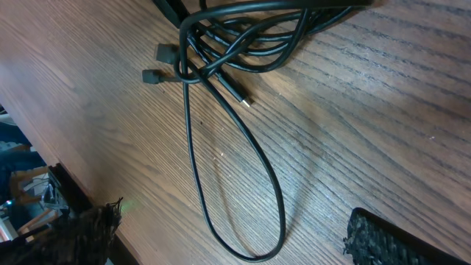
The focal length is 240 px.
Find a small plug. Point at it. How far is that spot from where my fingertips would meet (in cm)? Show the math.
Where the fingertips would meet: at (233, 219), depth ≈ 9.5 cm
Small plug: at (165, 51), depth ≈ 19.8 cm
Forward = object depth - fingertip depth = 19.8 - 9.5 = 10.3 cm
Right of the fingertips ≈ -5.6 cm
Down from the fingertips ≈ -10.1 cm
Straight-line distance = √(forward² + right² + down²) = √(10.3² + (-5.6)² + (-10.1)²) = 15.5 cm
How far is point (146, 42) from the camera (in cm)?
21.8
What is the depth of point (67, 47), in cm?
30.9
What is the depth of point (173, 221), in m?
0.28
